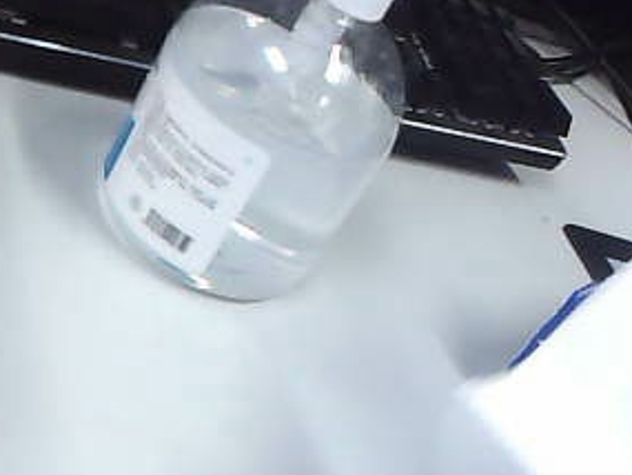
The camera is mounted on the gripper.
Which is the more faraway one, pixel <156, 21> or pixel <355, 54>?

pixel <156, 21>

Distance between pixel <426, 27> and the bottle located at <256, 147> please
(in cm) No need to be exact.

24

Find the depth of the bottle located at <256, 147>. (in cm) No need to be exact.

31

